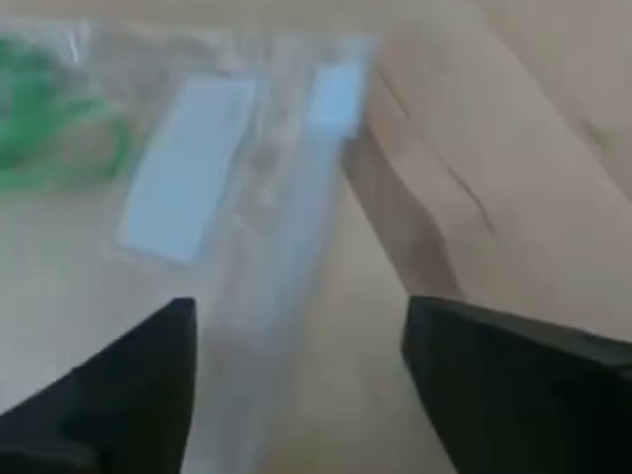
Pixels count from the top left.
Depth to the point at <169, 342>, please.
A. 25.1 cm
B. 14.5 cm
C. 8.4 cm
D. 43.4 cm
C.

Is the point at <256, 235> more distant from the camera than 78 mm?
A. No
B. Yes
B.

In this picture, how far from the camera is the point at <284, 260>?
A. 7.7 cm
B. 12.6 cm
B.

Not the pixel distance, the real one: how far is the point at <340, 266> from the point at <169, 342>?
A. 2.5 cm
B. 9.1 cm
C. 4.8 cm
C.

